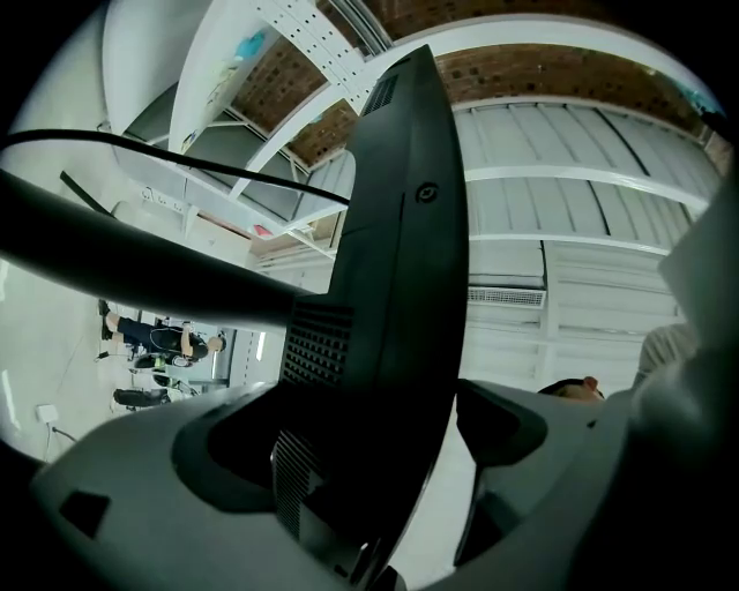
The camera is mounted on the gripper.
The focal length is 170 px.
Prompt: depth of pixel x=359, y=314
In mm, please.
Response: It's roughly 98 millimeters from the lens.

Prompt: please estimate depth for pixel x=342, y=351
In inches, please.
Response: I'd say 3.9 inches.

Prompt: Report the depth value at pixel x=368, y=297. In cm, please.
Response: Depth: 9.7 centimeters.

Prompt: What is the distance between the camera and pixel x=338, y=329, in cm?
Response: Depth: 10.2 centimeters.

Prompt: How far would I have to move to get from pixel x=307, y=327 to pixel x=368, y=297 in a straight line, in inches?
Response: ~1.9 inches

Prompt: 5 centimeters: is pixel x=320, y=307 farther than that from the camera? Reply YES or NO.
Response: YES

